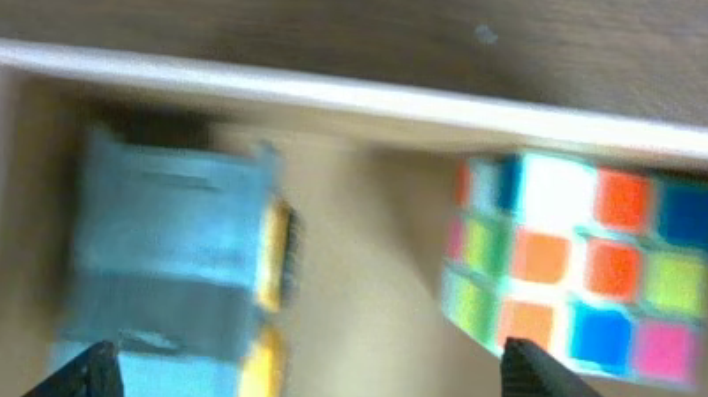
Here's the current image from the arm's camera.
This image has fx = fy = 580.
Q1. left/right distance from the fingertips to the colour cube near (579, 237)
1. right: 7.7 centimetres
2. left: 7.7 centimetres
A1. 1.

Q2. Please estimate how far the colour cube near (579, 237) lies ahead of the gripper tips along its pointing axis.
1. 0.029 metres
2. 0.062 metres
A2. 2.

